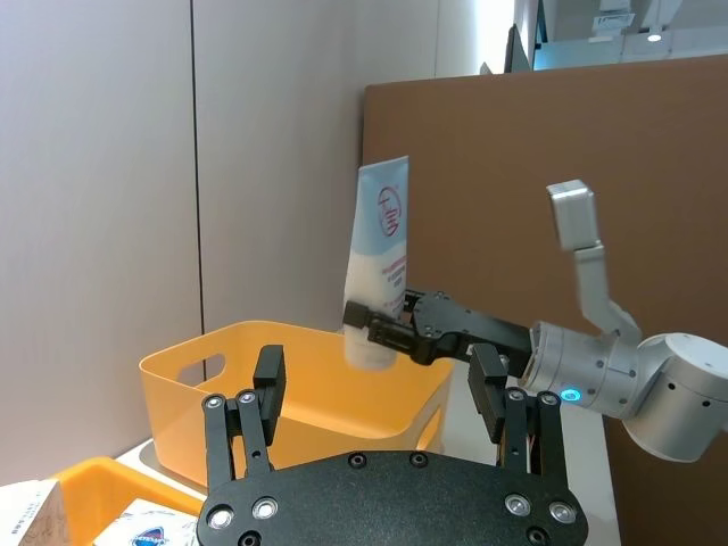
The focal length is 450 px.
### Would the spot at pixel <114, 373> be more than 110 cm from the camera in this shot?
No

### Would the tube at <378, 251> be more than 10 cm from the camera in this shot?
Yes

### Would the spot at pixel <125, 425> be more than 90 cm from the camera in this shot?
No

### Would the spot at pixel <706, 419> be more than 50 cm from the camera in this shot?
No

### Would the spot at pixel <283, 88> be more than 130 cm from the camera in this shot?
No

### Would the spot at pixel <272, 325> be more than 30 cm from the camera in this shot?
Yes

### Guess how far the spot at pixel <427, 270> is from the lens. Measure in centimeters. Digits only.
90.1

